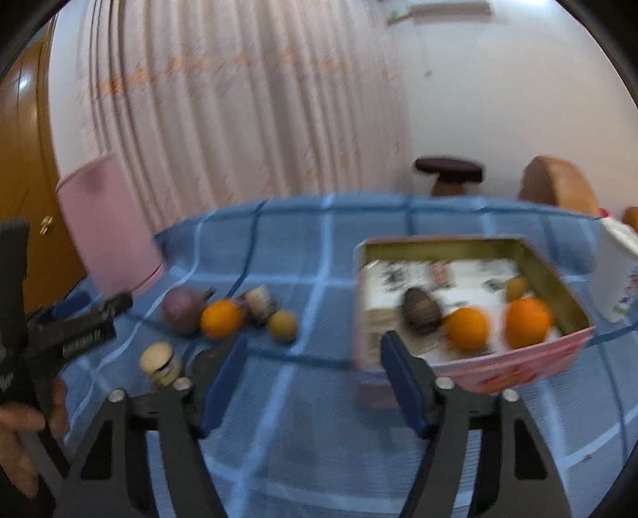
How much distance separates the camera from the blue cloth @ x=302, y=398 (centimetres)?
15.8 cm
How much distance separates the camera from the spot at pixel x=410, y=372 (centimetres)?
7.9 cm
How much distance separates the camera from the spot at pixel x=440, y=258 (centimetres)?
24.1 cm
How much distance separates the camera from the spot at pixel x=213, y=271 (centimetres)?
33.2 cm
How much distance separates the camera from the spot at pixel x=362, y=125 (centimetres)?
161.6 cm
How much distance separates the camera from the spot at pixel x=133, y=291 (centimetres)?
30.9 cm
Depth to the spot at pixel x=479, y=171, please. (Unit: centimetres)
144.0 cm
